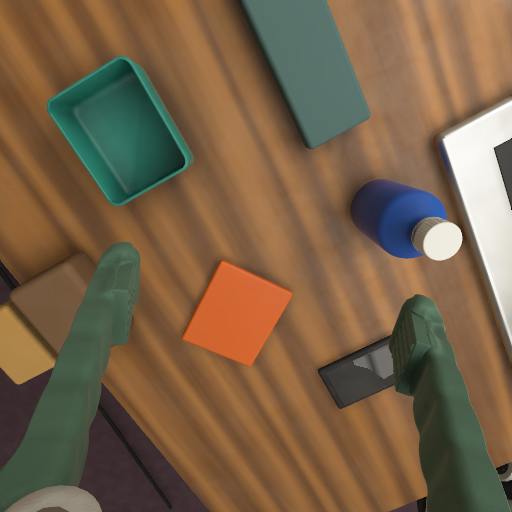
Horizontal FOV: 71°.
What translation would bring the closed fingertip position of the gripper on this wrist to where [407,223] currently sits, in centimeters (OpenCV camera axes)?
(12.6, -4.8, 13.4)

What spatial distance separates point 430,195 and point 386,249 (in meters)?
0.061

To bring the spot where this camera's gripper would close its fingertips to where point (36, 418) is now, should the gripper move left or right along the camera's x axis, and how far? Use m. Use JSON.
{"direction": "left", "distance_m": 0.055}

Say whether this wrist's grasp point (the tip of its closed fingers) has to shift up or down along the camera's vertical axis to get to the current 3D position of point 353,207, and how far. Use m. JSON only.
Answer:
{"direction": "up", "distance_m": 0.074}

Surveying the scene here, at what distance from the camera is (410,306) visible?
16.3cm

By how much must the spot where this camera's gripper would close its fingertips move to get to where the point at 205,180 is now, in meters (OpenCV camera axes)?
(-0.062, -0.104, 0.221)

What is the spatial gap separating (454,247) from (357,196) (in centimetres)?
13.5

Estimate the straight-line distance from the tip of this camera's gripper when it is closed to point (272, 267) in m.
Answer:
0.258

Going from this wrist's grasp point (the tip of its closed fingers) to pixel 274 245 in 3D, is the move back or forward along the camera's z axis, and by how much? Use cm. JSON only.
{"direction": "forward", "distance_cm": 24.8}

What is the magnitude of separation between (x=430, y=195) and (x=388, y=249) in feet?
0.195

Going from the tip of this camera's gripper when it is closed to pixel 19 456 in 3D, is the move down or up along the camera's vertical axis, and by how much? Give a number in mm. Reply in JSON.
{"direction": "down", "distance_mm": 20}

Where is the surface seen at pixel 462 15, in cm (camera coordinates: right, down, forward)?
(20.6, -24.0, 35.5)

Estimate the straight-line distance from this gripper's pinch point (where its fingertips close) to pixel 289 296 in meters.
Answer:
0.266

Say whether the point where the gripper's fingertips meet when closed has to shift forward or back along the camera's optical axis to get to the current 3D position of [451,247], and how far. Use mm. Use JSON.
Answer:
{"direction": "forward", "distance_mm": 107}

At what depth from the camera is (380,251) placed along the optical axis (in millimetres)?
432

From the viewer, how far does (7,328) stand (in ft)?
1.293

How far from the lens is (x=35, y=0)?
336 mm

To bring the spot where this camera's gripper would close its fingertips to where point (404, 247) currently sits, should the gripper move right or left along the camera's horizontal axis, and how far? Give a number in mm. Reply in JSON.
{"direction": "right", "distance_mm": 128}

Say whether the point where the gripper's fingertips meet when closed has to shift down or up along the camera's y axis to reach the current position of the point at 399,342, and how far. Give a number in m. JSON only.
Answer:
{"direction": "down", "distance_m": 0.019}

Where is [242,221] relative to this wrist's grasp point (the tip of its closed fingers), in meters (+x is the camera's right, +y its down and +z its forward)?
(-0.022, -0.060, 0.237)
